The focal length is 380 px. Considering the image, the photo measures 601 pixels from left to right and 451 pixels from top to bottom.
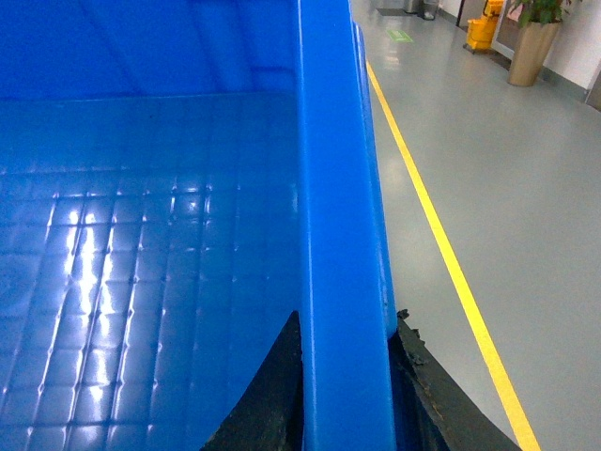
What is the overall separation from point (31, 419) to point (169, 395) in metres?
0.082

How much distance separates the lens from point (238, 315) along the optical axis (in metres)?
0.230

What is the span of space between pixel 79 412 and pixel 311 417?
0.689 feet

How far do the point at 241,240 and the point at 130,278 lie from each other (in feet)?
0.240

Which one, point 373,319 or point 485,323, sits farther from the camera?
point 485,323

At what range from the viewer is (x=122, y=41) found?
24.0 cm

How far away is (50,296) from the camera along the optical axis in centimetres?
23.6

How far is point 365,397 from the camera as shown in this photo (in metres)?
0.065

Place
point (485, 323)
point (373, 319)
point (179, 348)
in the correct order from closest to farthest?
1. point (373, 319)
2. point (179, 348)
3. point (485, 323)

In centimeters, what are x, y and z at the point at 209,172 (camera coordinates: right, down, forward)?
(-6.9, -4.2, 26.2)

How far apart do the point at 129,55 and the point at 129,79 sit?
0.023 meters

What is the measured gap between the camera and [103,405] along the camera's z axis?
0.694 feet

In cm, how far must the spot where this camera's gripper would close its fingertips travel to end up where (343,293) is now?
3.0

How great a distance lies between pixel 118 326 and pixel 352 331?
0.656 ft

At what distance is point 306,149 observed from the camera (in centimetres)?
8.5

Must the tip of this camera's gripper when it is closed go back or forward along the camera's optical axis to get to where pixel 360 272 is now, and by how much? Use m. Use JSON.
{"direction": "back", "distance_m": 0.026}

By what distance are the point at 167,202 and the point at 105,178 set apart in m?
0.050

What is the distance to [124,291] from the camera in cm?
23.3

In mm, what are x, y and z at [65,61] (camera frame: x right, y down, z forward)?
(-170, -120, 261)

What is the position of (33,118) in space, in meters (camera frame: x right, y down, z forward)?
(-0.209, -0.087, 0.284)

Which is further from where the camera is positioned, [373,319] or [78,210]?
[78,210]

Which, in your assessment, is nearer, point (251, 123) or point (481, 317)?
point (251, 123)

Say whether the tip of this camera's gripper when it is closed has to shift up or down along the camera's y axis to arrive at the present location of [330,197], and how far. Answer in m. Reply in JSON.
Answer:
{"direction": "up", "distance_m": 0.030}

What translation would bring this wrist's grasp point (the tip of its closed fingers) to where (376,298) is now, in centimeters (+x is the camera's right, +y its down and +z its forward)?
(0.4, -1.0, -2.8)

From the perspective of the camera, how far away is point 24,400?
0.216 m

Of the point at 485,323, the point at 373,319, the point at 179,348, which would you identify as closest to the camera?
the point at 373,319

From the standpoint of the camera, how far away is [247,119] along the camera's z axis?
0.285 metres
